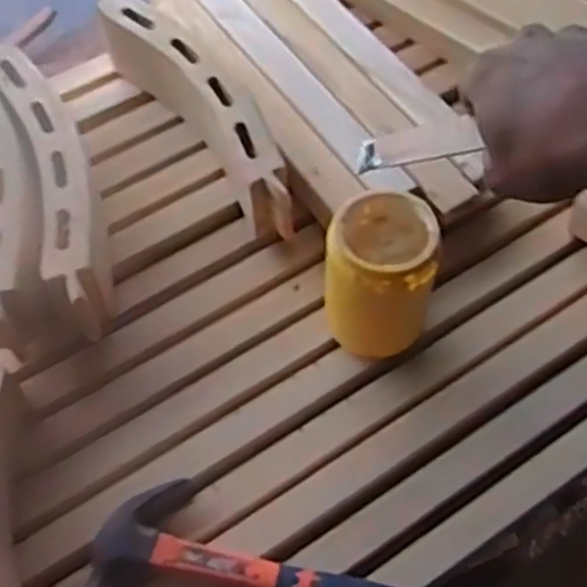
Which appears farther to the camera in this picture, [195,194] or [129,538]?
[195,194]

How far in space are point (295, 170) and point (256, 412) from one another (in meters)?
0.246

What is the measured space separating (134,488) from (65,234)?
23.8cm

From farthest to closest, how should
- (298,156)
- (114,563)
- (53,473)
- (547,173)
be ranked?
1. (298,156)
2. (53,473)
3. (114,563)
4. (547,173)

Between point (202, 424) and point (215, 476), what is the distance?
0.249 feet

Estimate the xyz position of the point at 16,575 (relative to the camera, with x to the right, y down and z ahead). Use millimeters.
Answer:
(-226, 230, 631)

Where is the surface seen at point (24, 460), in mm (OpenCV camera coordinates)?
(-237, 148, 691)

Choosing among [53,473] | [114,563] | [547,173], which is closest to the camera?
[547,173]

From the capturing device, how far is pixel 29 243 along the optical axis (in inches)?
27.55

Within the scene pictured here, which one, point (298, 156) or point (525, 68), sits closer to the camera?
point (525, 68)

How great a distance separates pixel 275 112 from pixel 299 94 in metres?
0.041

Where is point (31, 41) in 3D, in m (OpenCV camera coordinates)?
(-0.752, -0.717, 2.344)

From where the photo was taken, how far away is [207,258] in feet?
2.663

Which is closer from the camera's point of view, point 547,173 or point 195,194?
point 547,173

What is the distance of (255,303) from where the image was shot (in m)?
0.791

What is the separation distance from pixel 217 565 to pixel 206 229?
347mm

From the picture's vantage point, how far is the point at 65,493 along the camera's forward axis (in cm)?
69.7

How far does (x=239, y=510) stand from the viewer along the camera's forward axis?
676 millimetres

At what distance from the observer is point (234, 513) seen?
2.213 feet

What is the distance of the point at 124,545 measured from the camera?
625 millimetres

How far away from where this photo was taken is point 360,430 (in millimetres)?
712

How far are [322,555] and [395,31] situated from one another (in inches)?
24.03

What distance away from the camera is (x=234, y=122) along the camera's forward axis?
2.542 feet
